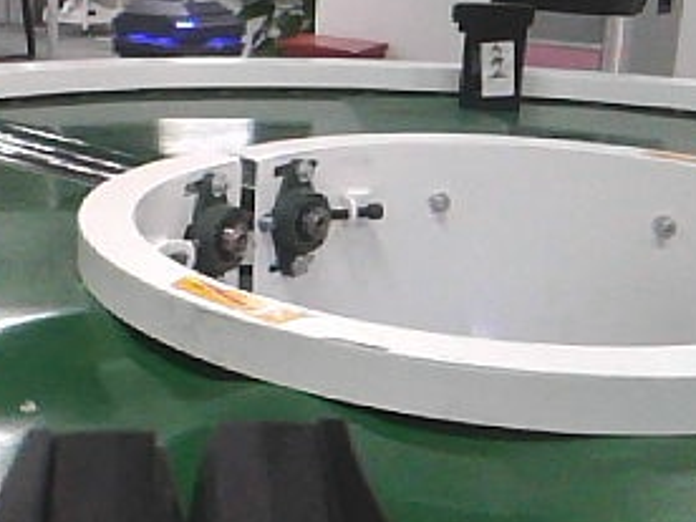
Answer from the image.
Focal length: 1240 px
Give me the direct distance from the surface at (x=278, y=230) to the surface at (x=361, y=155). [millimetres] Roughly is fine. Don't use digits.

One hundred twelve millimetres.

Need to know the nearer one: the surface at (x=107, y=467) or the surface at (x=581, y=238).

The surface at (x=107, y=467).

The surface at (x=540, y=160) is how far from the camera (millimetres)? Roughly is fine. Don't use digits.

One thousand one hundred fifty millimetres.

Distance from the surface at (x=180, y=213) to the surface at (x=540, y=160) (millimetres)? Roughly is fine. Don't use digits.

Three hundred sixty-six millimetres.

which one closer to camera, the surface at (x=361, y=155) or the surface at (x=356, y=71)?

The surface at (x=361, y=155).

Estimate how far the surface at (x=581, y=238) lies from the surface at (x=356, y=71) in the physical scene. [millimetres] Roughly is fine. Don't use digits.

Five hundred sixty-two millimetres.

